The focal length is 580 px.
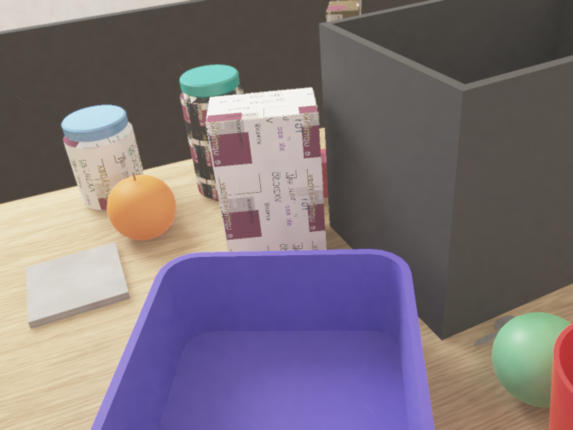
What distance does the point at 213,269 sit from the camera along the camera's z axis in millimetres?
477

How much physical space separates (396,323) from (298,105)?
8.30 inches

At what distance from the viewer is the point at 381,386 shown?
17.71 inches

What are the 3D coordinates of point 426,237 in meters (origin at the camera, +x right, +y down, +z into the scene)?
(0.111, 0.018, 0.461)

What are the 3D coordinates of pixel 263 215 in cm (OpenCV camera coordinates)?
(-2.3, 0.0, 56.7)

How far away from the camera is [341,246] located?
2.003 ft

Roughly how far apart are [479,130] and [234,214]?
256 mm

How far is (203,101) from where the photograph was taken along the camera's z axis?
24.92 inches

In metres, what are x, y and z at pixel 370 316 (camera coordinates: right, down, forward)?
(0.071, 0.085, 0.491)

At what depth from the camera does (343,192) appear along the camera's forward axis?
584 millimetres

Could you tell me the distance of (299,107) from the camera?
52.4 centimetres

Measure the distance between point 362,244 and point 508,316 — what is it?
15.1cm

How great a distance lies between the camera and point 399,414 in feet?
1.401

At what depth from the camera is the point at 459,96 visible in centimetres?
37.3

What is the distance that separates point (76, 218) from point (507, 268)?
1.603 ft

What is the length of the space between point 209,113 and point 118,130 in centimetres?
18.4

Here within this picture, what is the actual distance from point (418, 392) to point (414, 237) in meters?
0.164

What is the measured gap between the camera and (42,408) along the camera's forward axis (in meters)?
0.465
